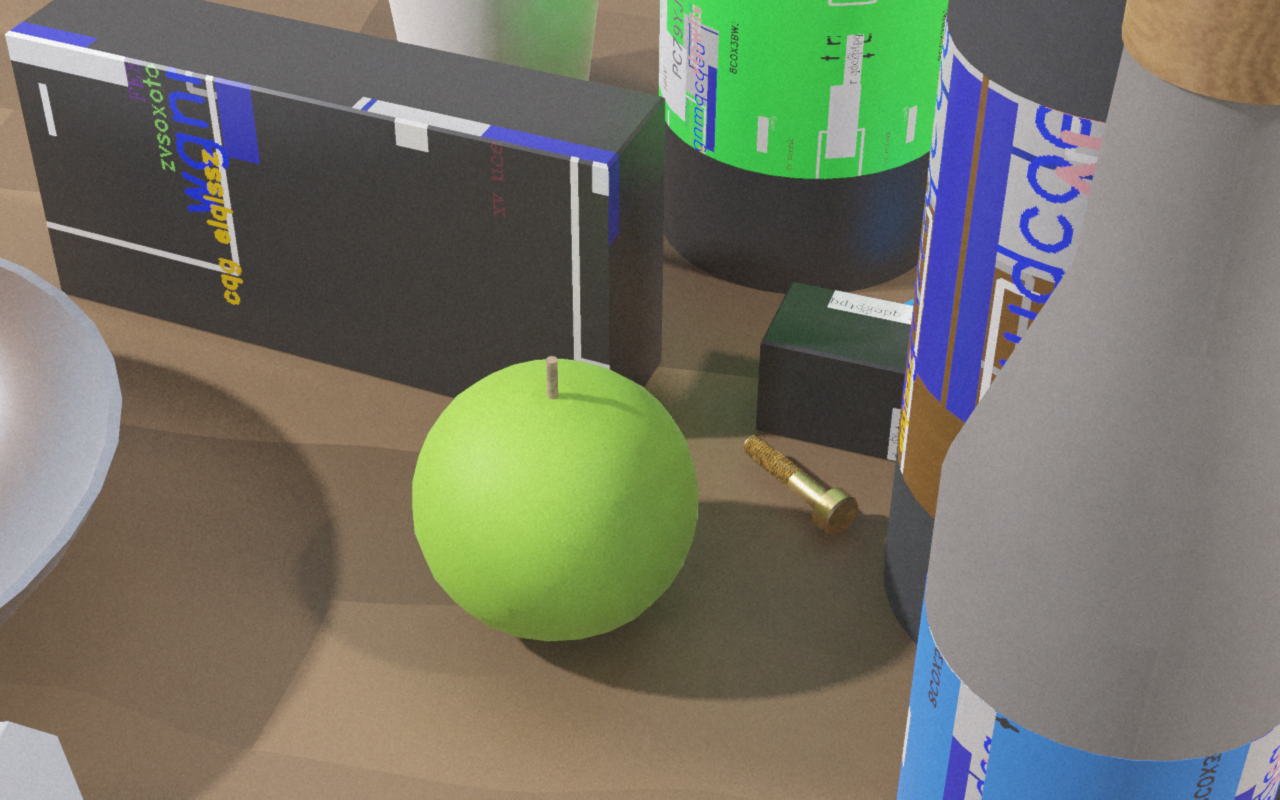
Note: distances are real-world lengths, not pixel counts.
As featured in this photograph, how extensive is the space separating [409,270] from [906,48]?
5.79 inches

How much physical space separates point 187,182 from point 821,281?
18.2cm

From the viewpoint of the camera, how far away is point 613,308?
0.491 metres

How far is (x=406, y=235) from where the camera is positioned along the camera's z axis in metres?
0.500

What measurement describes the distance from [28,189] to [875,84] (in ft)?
0.889

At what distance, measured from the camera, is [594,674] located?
0.449 meters

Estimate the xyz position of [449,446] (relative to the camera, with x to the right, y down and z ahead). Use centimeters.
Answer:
(-4.2, 1.0, 43.1)

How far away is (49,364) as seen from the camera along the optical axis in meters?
0.491

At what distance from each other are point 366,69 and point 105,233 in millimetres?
99

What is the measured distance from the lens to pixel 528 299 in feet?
1.630

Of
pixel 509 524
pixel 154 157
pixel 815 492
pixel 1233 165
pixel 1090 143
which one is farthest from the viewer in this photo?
pixel 154 157

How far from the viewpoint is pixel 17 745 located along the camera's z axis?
222mm

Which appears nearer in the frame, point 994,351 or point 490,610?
point 994,351

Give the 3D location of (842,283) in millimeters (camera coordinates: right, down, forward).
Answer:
(59, -34, 567)

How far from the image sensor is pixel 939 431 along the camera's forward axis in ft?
1.372

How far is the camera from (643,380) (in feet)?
1.738

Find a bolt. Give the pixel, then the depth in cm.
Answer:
(823, 502), 48.1 cm

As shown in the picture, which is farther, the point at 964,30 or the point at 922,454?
the point at 922,454
